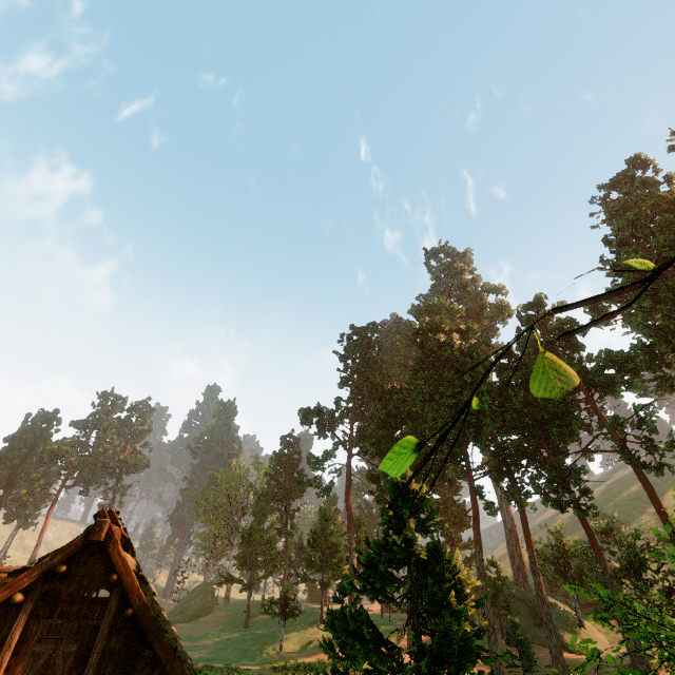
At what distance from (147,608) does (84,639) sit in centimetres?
165

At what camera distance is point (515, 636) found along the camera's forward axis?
69.9ft

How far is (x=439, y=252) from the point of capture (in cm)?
6844

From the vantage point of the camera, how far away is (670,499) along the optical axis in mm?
48594

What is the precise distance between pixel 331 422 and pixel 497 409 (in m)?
19.8

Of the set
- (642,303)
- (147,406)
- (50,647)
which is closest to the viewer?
(50,647)

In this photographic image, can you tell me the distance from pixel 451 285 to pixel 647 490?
41.7 metres

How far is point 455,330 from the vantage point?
38938mm

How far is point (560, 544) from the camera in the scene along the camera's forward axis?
115 feet

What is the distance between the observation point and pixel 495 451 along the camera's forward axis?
26.8 metres

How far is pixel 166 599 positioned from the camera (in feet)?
219

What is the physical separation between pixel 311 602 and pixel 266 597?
1076 inches

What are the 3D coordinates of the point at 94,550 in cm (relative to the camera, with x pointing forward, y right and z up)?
(1052, -757, -662)

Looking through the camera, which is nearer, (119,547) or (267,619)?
(119,547)

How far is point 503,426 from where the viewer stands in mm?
30516

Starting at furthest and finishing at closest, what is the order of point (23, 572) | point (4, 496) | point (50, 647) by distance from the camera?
point (4, 496), point (23, 572), point (50, 647)

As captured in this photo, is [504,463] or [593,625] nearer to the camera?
[504,463]

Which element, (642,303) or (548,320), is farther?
(548,320)

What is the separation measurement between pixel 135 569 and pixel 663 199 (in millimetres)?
49228

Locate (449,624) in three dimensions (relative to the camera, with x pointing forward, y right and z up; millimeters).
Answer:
(8367, 2785, -7125)

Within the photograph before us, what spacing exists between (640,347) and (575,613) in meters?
26.2

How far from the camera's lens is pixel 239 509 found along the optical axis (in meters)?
65.6

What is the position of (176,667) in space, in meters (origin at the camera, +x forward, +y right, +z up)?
(9.57, -4.56, -9.35)
